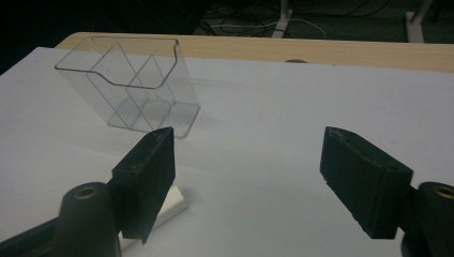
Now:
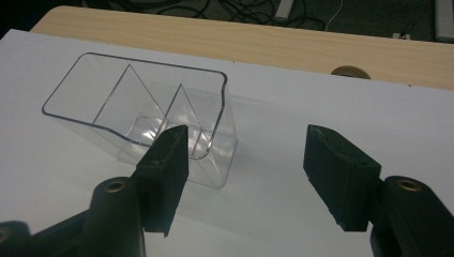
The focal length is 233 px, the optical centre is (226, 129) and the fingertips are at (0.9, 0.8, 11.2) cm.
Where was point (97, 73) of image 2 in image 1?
[95, 49]
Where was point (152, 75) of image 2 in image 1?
[131, 46]
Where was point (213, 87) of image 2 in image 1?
[169, 49]
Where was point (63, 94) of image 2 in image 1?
[70, 60]
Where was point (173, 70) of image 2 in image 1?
[146, 41]
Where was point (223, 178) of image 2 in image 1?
[185, 131]
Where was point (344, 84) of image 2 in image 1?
[285, 67]
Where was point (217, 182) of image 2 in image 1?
[180, 134]
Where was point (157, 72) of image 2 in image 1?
[135, 44]
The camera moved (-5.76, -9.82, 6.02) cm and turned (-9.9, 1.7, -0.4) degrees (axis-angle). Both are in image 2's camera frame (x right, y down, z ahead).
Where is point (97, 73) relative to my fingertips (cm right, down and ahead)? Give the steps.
Match in image 1: (95, 49)
Lens distortion: small
With the camera's turn undone = (95, 49) rotated by (9.9, -1.7, 0.4) degrees = (75, -2)
Parallax in y = -2 − 73 = -75 px
Pixels from centre = -2 − 129 = -131 px
Depth = (focal length × move down − pixels from centre × move ahead) / parallax = (233 × (-9.82) − (-131) × 6.02) / (-75) = (-2288.06 − (-788.62)) / (-75) = -1499.44 / (-75) = 20.0 cm
Right of the camera = (x − centre x) × depth / focal length = (97 − 226) × 20.0 / 233 = -11.1 cm
Down from the camera = (y − centre y) × depth / focal length = (73 − 129) × 20.0 / 233 = -4.8 cm
Offset = (right, down, depth) − fingertips = (-11.1, -4.8, 20.0) − (0.9, 0.8, 11.2) = (-12.0, -5.6, 8.8) cm
If I closed now, would that point be between the fingertips? no
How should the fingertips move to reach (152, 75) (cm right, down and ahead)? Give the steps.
Match in image 1: (131, 46)
Lens distortion: small
With the camera's turn undone = (131, 46) rotated by (9.9, -1.7, 0.4) degrees = (115, -5)
Parallax in y = -5 − 75 = -80 px
Pixels from centre = -5 − 129 = -134 px
Depth = (focal length × move down − pixels from centre × move ahead) / parallax = (233 × (-9.82) − (-134) × 6.02) / (-80) = (-2288.06 − (-806.68)) / (-80) = -1481.38 / (-80) = 18.5 cm
Right of the camera = (x − centre x) × depth / focal length = (152 − 226) × 18.5 / 233 = -5.9 cm
Down from the camera = (y − centre y) × depth / focal length = (75 − 129) × 18.5 / 233 = -4.3 cm
Offset = (right, down, depth) − fingertips = (-5.9, -4.3, 18.5) − (0.9, 0.8, 11.2) = (-6.8, -5.1, 7.3) cm
If I closed now, would that point be between the fingertips? no
